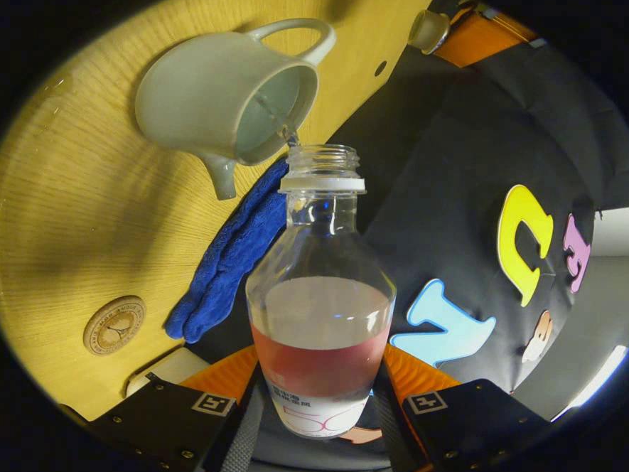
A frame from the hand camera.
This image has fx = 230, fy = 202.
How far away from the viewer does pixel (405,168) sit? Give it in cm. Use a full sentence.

Pixel (405,168) is at a depth of 44.2 cm.

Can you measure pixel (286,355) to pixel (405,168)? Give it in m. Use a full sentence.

The estimated distance from pixel (405,168) to pixel (286,355) is 0.476 m.

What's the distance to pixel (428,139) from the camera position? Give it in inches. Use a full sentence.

Pixel (428,139) is at a depth of 18.0 in.

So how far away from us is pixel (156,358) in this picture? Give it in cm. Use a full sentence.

Along the camera's viewing axis, pixel (156,358) is 25.5 cm out.

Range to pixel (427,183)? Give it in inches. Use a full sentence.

Measured from the camera, pixel (427,183) is 17.3 in away.

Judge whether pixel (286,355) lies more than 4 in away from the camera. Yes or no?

no

